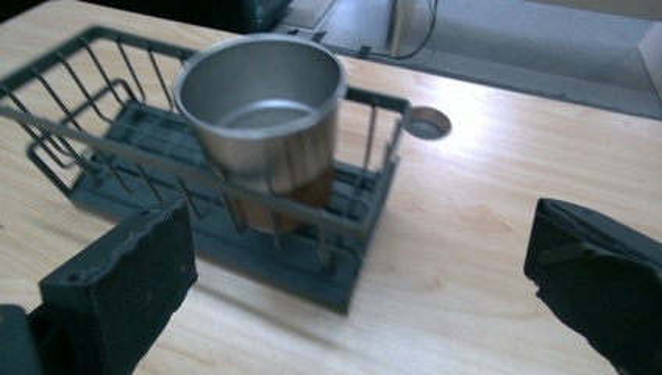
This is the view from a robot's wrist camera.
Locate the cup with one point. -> (266, 117)
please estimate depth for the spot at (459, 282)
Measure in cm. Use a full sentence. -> The camera is separated from the spot at (459, 282) by 23.4cm.
